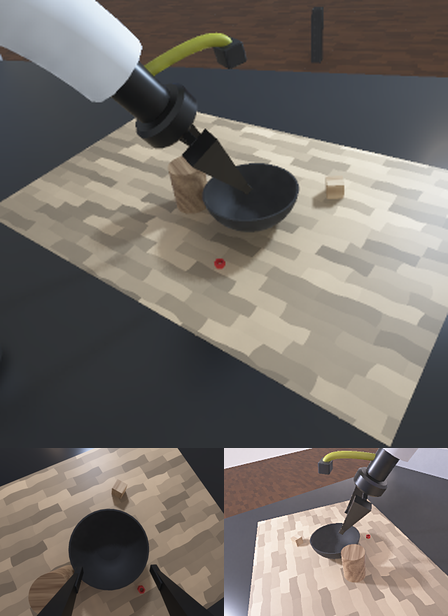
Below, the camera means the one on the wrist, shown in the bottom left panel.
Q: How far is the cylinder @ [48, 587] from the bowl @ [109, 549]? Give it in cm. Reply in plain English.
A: The Euclidean distance from the cylinder @ [48, 587] to the bowl @ [109, 549] measures 11.8 centimeters.
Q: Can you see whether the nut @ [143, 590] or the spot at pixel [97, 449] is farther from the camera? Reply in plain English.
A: Out of the nut @ [143, 590] and the spot at pixel [97, 449], the one further from the camera is the spot at pixel [97, 449].
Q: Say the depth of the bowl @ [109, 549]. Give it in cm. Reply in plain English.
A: Seen from the camera, the bowl @ [109, 549] lies at a depth of 21.7 centimeters.
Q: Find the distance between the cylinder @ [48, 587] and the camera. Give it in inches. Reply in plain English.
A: The estimated depth of the cylinder @ [48, 587] from the camera is 5.5 inches.
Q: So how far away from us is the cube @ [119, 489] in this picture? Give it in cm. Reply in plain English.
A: Along the camera's viewing axis, the cube @ [119, 489] is 21.8 centimeters out.
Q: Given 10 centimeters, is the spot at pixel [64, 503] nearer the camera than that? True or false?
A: False
